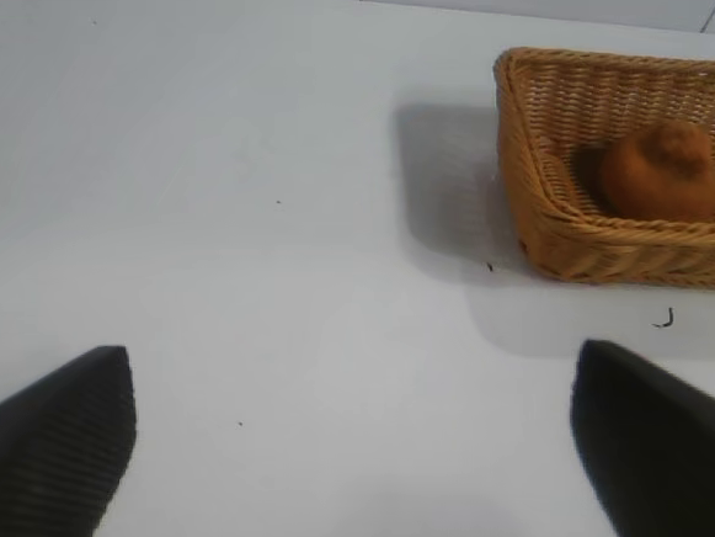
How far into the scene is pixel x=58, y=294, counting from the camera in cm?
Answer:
42.3
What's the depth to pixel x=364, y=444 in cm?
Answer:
38.3
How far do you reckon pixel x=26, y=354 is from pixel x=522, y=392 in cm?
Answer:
31.2
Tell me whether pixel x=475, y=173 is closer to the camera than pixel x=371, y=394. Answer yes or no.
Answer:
No.
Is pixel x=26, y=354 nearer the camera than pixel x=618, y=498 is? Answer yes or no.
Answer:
No.
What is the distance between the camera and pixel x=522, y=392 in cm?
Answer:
41.5
